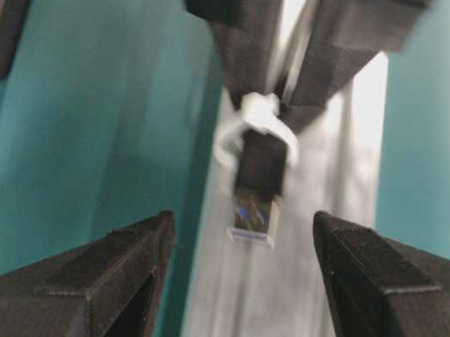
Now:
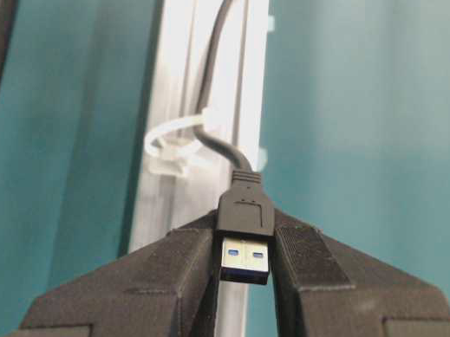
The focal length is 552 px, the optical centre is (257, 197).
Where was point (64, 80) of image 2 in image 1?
[103, 52]
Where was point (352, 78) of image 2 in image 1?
out of view
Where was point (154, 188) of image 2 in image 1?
[223, 218]
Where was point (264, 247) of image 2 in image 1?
moved
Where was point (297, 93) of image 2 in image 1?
[427, 90]
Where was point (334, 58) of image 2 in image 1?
out of view
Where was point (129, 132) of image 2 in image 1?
[189, 131]
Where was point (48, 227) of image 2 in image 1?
hidden
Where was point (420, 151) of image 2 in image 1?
out of view
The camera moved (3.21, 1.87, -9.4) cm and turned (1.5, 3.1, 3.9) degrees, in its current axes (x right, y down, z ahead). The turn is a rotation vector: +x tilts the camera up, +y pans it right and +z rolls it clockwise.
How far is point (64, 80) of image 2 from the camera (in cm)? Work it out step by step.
Match in image 1: (103, 52)
Lens distortion: small
Without the rotation = (103, 52) rotated by (-1.5, -3.1, -3.9) degrees = (62, 77)
Disparity in y = 77 - 80 = -3 px, too small to triangulate
Depth ~ 32.2 cm
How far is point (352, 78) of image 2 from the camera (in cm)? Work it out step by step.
Match in image 1: out of view, so can't triangulate
Depth ~ 34.1 cm
